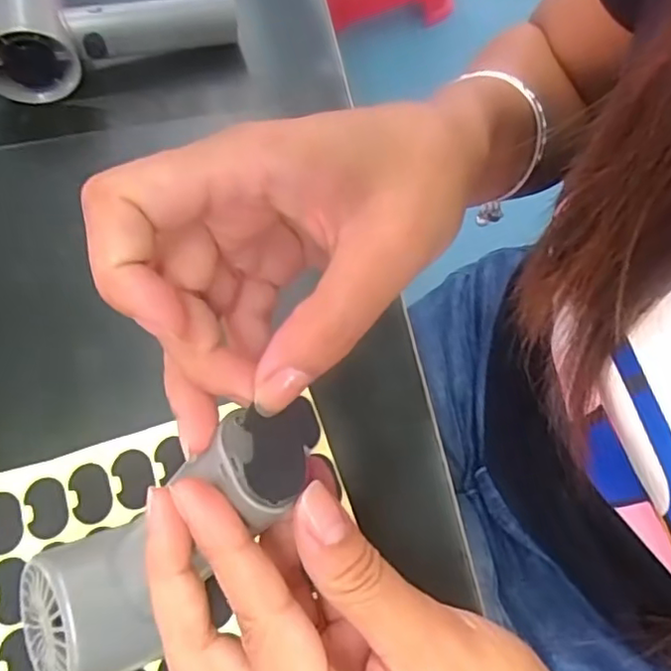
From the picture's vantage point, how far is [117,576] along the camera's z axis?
0.244 meters

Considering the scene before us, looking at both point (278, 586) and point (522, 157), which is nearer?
point (278, 586)

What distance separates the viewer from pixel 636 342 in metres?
0.225

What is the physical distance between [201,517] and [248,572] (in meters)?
0.019

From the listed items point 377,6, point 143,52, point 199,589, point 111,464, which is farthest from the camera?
point 377,6

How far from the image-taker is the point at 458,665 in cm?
16.4

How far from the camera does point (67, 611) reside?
0.758ft

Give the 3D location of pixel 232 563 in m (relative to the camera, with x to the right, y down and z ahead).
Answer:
(-0.027, 0.060, 0.165)

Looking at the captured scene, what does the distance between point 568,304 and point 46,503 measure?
262mm

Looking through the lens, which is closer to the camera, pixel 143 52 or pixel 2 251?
pixel 2 251

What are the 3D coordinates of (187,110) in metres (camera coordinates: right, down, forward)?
(-0.096, -0.146, 0.395)

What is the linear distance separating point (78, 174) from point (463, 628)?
337mm

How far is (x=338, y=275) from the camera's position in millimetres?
166

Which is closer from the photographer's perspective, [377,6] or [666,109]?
[666,109]

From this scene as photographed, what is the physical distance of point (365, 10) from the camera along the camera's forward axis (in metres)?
1.259

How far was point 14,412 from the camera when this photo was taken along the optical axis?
12.84 inches

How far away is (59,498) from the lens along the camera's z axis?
1.021 feet

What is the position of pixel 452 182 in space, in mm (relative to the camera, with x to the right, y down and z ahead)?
(33, -44, 177)

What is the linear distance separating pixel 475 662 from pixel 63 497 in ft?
0.743

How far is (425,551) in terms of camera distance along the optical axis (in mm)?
317

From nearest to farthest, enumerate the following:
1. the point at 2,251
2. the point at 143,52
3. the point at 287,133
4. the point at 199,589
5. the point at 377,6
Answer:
the point at 287,133 < the point at 199,589 < the point at 2,251 < the point at 143,52 < the point at 377,6

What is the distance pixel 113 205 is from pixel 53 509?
0.217 metres

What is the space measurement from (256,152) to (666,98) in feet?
0.408
